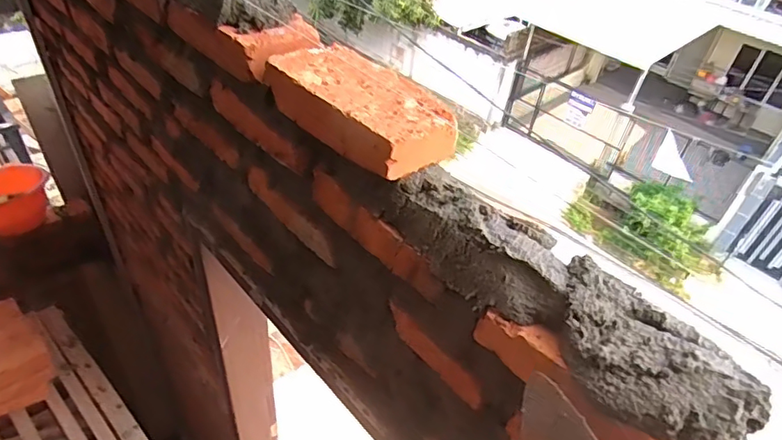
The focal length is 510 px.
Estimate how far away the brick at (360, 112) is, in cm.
51.5
